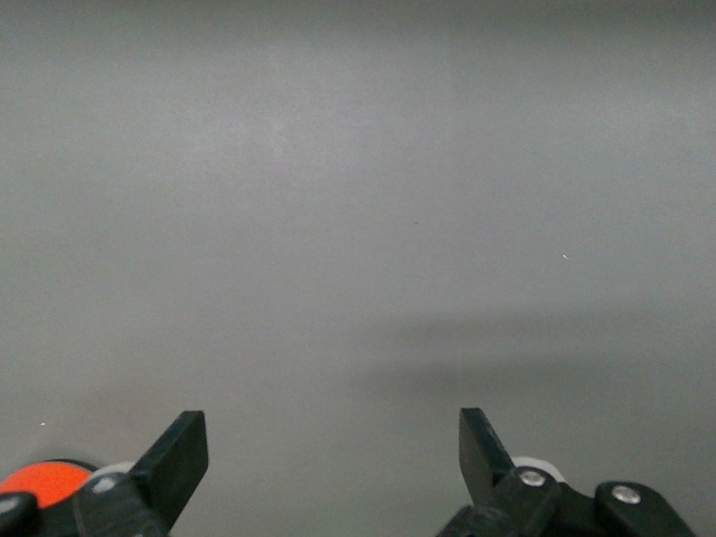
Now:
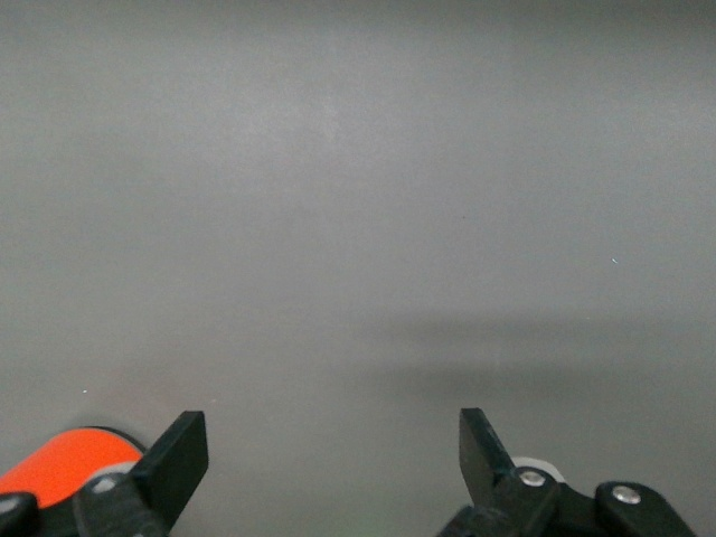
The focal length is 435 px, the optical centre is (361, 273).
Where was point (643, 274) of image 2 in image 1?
[594, 269]
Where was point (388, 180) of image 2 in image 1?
[339, 191]
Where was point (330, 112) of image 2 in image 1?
[276, 126]
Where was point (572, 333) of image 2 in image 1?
[530, 331]
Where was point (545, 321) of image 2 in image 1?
[503, 321]
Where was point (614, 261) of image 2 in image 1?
[565, 257]
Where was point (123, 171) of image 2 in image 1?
[70, 196]
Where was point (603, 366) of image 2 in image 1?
[562, 361]
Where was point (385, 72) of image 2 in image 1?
[328, 84]
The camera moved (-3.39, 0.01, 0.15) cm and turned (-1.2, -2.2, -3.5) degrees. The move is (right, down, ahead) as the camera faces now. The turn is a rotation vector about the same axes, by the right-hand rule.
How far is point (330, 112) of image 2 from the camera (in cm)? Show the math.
Same point in image 1: (276, 126)
Lens distortion: small
Without the rotation = (276, 126) rotated by (1.2, 2.2, 3.5) degrees = (302, 112)
Shift in x = 302 - 330 = -28 px
Pixels from centre = 302 - 361 = -59 px
Depth = (focal length * move right - pixels from centre * move ahead) / shift = (435 * (-3.39) - (-59) * 0.15) / (-28) = (-1474.65 - (-8.85)) / (-28) = -1465.8 / (-28) = 52.4 cm
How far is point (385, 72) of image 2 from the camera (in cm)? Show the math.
Same point in image 1: (328, 84)
Lens distortion: small
Without the rotation = (328, 84) rotated by (1.2, 2.2, 3.5) degrees = (356, 72)
Shift in x = 356 - 385 = -29 px
Pixels from centre = 356 - 361 = -5 px
Depth = (focal length * move right - pixels from centre * move ahead) / shift = (435 * (-3.39) - (-5) * 0.15) / (-29) = (-1474.65 - (-0.75)) / (-29) = -1473.9 / (-29) = 50.8 cm
